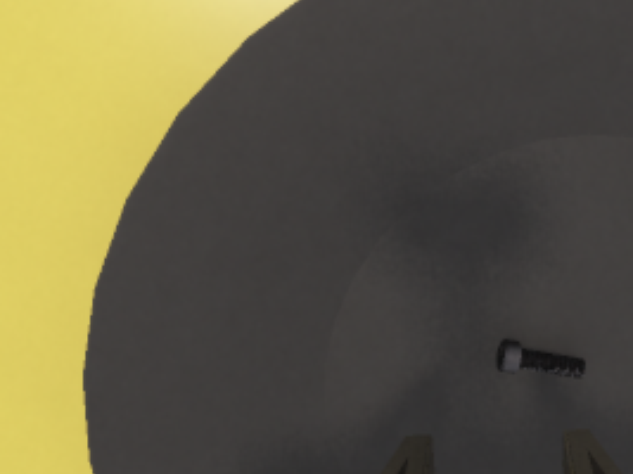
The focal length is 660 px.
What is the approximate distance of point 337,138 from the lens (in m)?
0.163

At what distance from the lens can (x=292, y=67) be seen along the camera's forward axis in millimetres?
154

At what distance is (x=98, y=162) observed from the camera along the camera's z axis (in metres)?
0.182

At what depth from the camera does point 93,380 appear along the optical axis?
175mm

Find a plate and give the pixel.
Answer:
(558,207)

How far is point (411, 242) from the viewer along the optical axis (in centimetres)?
17.7

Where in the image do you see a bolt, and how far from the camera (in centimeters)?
(536,361), 17.7 centimeters

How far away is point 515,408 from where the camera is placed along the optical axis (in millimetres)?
189
